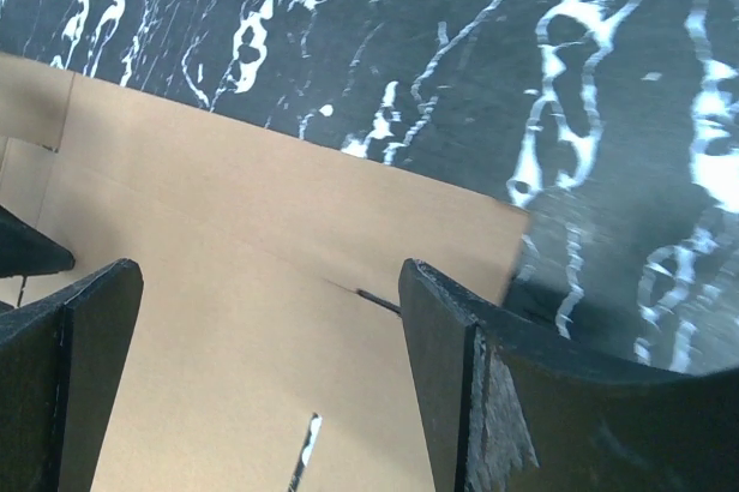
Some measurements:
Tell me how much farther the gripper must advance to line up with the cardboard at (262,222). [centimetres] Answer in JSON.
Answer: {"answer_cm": 8.4}
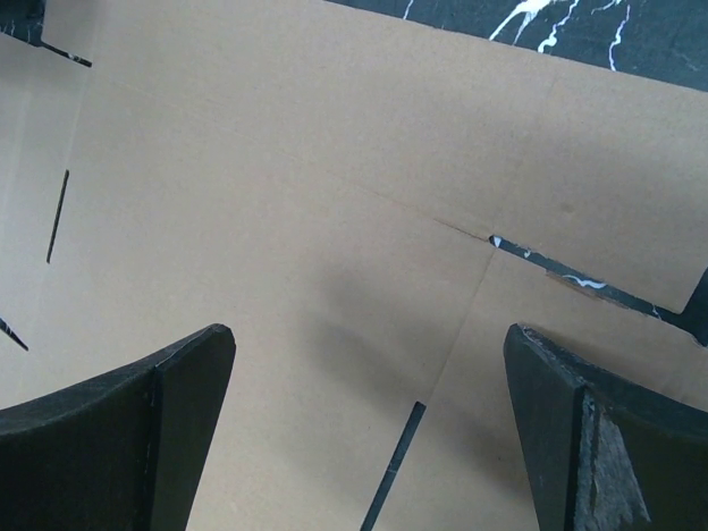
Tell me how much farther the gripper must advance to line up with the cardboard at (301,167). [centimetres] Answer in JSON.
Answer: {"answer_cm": 8.0}
